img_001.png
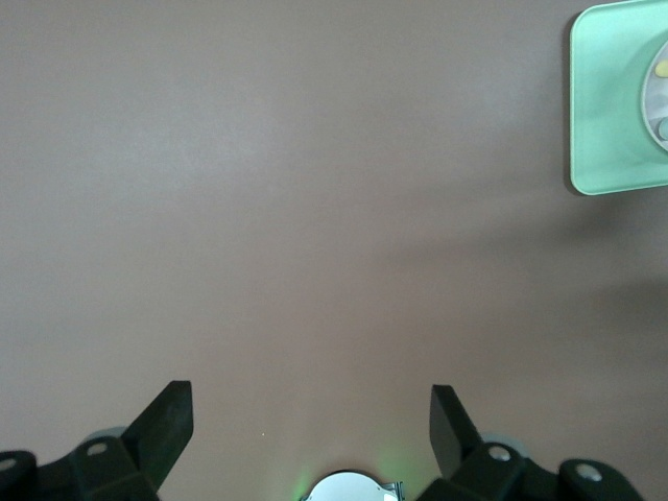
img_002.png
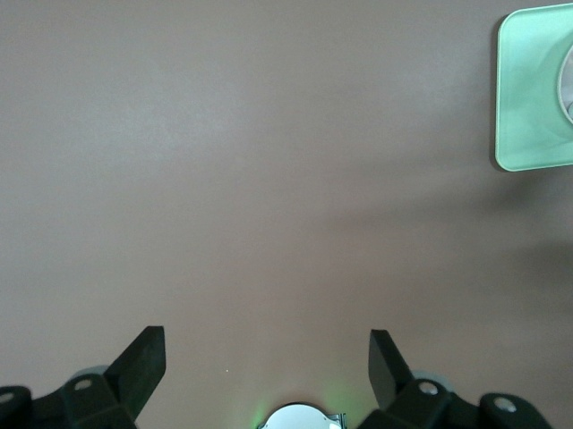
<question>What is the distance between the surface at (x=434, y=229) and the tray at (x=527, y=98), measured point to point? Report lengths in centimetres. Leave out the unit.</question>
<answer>27.8</answer>
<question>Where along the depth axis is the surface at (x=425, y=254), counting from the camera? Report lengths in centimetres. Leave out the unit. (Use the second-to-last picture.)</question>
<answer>64.8</answer>
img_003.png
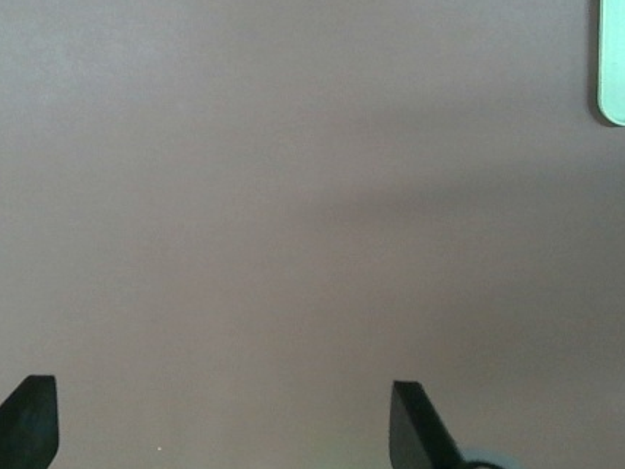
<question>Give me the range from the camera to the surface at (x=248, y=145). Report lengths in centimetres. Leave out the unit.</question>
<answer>62.5</answer>
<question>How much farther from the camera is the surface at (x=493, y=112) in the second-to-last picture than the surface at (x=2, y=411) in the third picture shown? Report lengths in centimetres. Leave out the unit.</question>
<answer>48.6</answer>
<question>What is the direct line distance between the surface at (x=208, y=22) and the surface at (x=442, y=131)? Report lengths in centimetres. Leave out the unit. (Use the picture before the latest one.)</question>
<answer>44.5</answer>
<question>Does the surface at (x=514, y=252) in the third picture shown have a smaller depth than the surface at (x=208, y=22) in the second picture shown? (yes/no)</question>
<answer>No</answer>
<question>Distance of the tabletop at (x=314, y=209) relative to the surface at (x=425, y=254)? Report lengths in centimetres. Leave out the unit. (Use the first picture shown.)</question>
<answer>19.0</answer>
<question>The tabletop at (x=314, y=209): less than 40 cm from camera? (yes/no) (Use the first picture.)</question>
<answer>No</answer>
